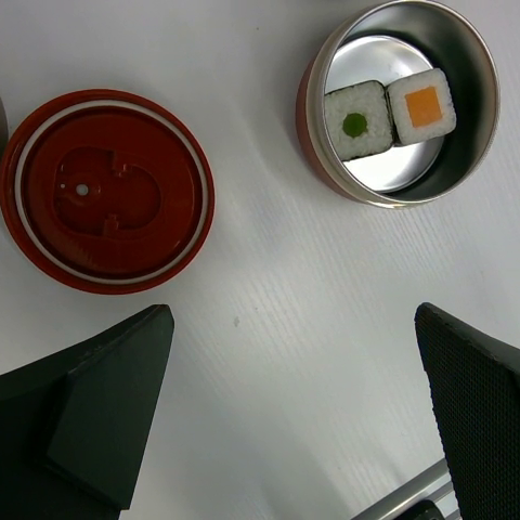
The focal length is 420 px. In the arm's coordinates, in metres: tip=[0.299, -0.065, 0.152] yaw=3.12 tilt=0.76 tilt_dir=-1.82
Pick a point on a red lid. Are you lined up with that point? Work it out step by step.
Red lid: pixel (106, 186)
Going straight down, the gripper lands at: (248, 263)
Gap right in the picture ~ -0.085 m
Gap up in the picture ~ 0.049 m
Picture right, in the arm's axes = (cos(yaw), sin(yaw)) = (cos(3.12), sin(3.12)) = (-1.000, 0.022)
Picture up, in the arm's axes = (-sin(yaw), cos(yaw)) = (-0.022, -1.000)
Move = gap right * picture right + gap up * picture up = -0.085 * (-1.000, 0.022) + 0.049 * (-0.022, -1.000) = (0.084, -0.051) m
Target = tip + move = (0.299, -0.065) + (0.084, -0.051) = (0.383, -0.116) m
Distance to move = sqrt(0.084**2 + (-0.051)**2) = 0.098 m
Lined up (within 0.02 m)? 0.098 >= 0.02, so no
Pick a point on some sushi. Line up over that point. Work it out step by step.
Sushi: pixel (358, 113)
Going straight down, the gripper lands at: (248, 263)
Gap right in the picture ~ 0.061 m
Gap up in the picture ~ 0.090 m
Picture right, in the arm's axes = (cos(yaw), sin(yaw)) = (cos(3.12), sin(3.12)) = (-1.000, 0.022)
Picture up, in the arm's axes = (-sin(yaw), cos(yaw)) = (-0.022, -1.000)
Move = gap right * picture right + gap up * picture up = 0.061 * (-1.000, 0.022) + 0.090 * (-0.022, -1.000) = (-0.063, -0.089) m
Target = tip + move = (0.299, -0.065) + (-0.063, -0.089) = (0.236, -0.154) m
Distance to move = sqrt((-0.063)**2 + (-0.089)**2) = 0.109 m
Lined up already (within 0.02 m)? 0.109 >= 0.02, so no
